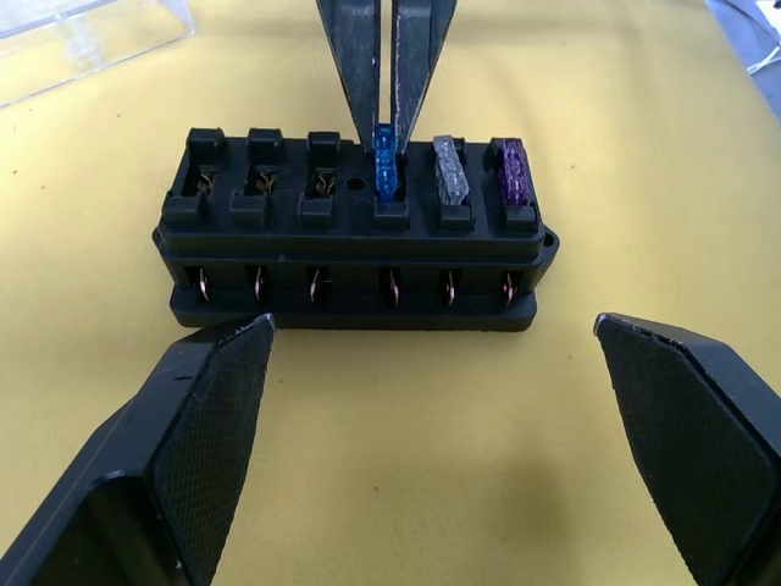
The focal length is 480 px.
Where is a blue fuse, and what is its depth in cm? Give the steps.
Pixel: (385, 164)
Endpoints: (385, 123), (387, 201)
Apparent size = √((387 - 385)² + (201 - 123)²) = 78 px
Actual size ≈ 1.9 cm
Depth = focal length × actual size / apparent size = 480 × 1.9 / 78 = 11.7 cm
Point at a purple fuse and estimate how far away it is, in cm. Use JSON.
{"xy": [513, 172], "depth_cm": 11.2}
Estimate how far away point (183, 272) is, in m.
0.115
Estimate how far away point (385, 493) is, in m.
0.102
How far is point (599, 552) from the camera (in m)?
0.094
